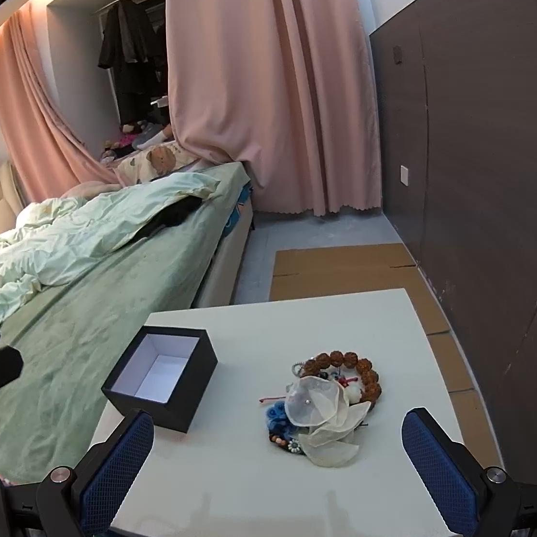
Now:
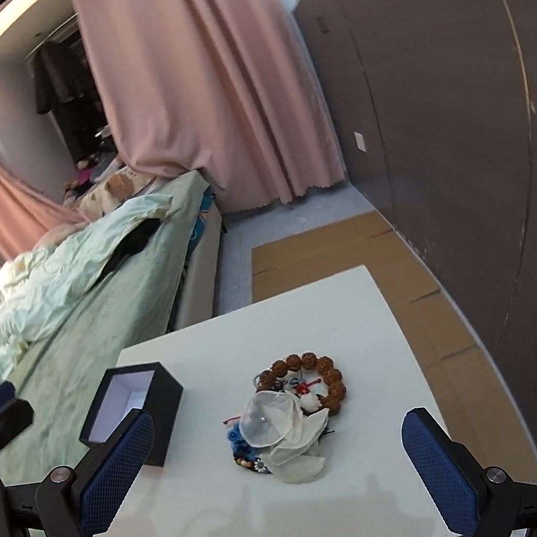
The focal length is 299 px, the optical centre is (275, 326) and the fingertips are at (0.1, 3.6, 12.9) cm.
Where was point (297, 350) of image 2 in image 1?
[337, 349]
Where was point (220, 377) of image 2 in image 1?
[256, 359]
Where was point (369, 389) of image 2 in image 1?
[400, 394]
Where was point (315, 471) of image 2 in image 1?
[348, 458]
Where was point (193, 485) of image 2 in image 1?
[218, 456]
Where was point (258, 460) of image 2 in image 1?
[293, 440]
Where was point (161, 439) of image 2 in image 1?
[191, 405]
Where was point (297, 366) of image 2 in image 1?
[339, 362]
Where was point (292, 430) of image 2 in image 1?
[337, 415]
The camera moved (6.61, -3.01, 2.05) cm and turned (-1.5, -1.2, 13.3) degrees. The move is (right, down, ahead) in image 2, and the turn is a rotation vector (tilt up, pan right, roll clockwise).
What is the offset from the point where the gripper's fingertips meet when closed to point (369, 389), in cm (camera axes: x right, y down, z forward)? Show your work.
Same point in image 1: (400, 394)
Lens distortion: too large to triangulate
Estimated depth ≈ 28.8 cm
Right of the camera ≈ 9.5 cm
Down from the camera ≈ 6.4 cm
Offset = (right, down, depth) − fingertips = (9.5, 6.4, 28.8) − (0.1, 3.6, 12.9) = (9.4, 2.8, 15.9) cm
Would the fingertips close on that exact spot? no
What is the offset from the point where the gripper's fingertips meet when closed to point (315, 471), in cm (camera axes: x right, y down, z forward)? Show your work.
Same point in image 1: (348, 458)
Lens distortion: too large to triangulate
Estimated depth ≈ 24.5 cm
Right of the camera ≈ 3.6 cm
Down from the camera ≈ 13.1 cm
Offset = (right, down, depth) − fingertips = (3.6, 13.1, 24.5) − (0.1, 3.6, 12.9) = (3.5, 9.5, 11.6) cm
Would the fingertips close on that exact spot? no
